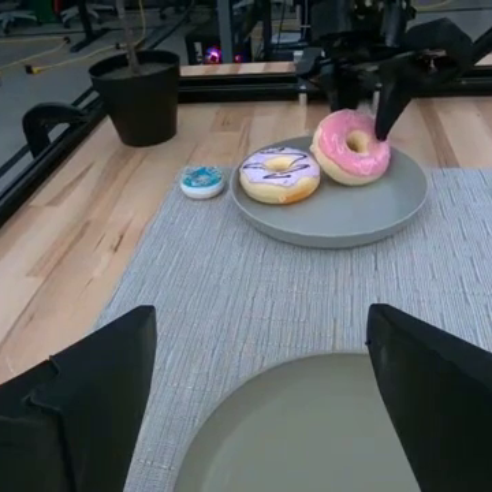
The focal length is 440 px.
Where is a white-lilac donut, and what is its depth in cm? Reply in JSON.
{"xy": [280, 171], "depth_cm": 45.3}
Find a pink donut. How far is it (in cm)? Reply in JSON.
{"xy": [353, 156], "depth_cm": 45.1}
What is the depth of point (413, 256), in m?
0.381
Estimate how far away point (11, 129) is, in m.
2.955
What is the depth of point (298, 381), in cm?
28.0
